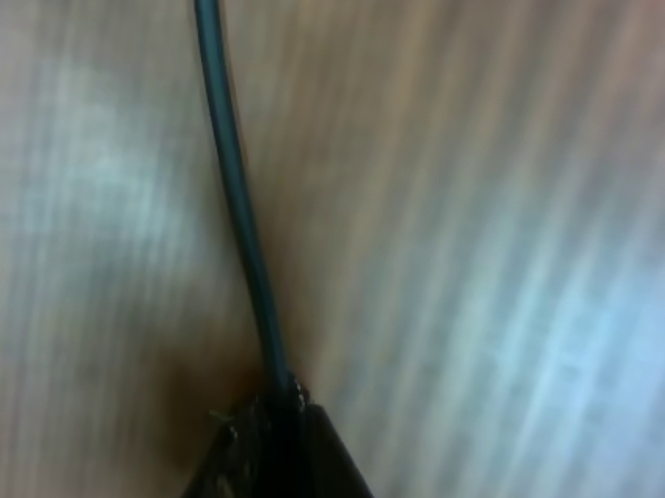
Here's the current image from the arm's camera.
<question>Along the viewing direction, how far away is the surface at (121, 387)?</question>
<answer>Roughly 9.1 cm</answer>
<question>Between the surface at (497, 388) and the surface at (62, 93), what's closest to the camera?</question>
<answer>The surface at (62, 93)</answer>
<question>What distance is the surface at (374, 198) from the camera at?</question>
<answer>Roughly 8.7 cm</answer>
